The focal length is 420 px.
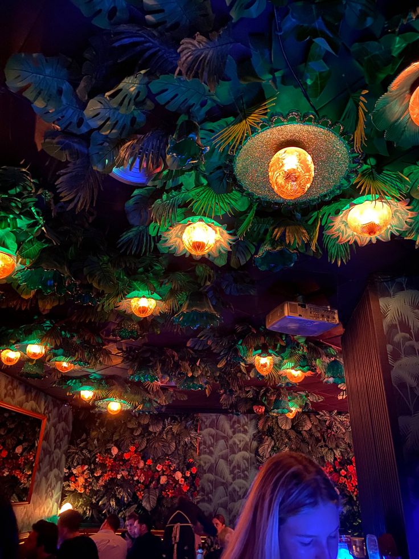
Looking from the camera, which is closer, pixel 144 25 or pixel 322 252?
pixel 144 25

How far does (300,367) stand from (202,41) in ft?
15.5

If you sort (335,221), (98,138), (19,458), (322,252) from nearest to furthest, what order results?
1. (98,138)
2. (335,221)
3. (322,252)
4. (19,458)

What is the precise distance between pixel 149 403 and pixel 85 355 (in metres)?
3.19

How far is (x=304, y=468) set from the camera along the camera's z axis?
1.03m

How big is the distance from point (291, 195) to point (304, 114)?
37 cm

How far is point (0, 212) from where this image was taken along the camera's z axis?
2.94 metres

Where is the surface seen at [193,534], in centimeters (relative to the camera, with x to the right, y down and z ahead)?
(-23, 363, 602)

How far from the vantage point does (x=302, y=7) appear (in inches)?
59.9

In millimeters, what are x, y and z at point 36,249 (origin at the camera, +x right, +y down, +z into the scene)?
(-1339, -229, 3275)

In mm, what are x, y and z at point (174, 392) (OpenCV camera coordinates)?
(-676, 2187, 8156)

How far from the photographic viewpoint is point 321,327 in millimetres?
4082

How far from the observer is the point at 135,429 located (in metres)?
10.4

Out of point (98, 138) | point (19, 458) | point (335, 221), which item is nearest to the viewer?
point (98, 138)

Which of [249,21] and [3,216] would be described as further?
[3,216]

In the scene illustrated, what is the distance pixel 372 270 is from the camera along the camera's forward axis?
3.82 metres

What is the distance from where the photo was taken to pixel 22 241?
3211 millimetres

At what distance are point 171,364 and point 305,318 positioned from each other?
2.62m

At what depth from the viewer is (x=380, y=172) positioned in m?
2.34

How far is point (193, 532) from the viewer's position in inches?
239

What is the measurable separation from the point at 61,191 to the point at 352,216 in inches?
66.6

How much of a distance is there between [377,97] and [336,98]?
0.60 feet
